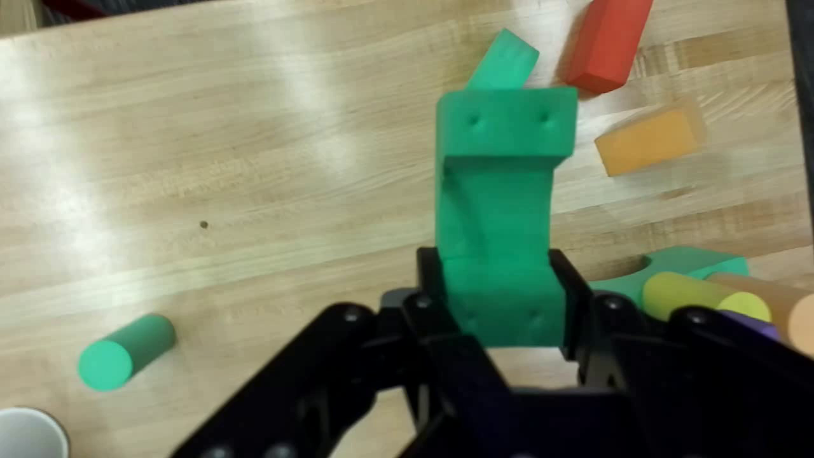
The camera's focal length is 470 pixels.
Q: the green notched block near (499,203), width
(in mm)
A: 37 mm
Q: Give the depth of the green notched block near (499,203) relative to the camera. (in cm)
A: 15.1 cm
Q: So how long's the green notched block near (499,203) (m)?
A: 0.077 m
